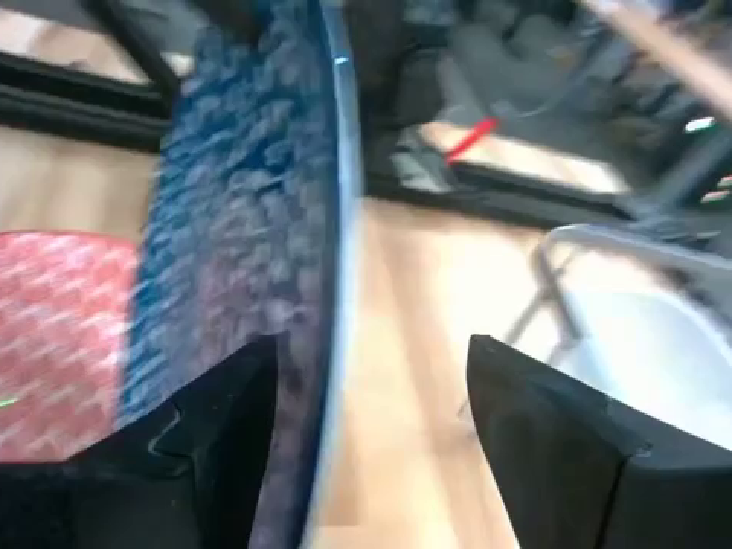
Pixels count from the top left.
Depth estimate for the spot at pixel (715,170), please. Roughly 275.0 cm from the viewpoint.
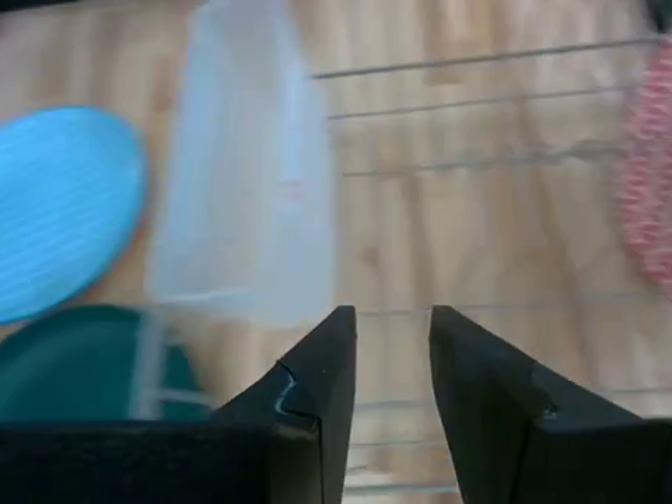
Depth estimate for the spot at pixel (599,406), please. Roughly 6.1 cm from the viewpoint.
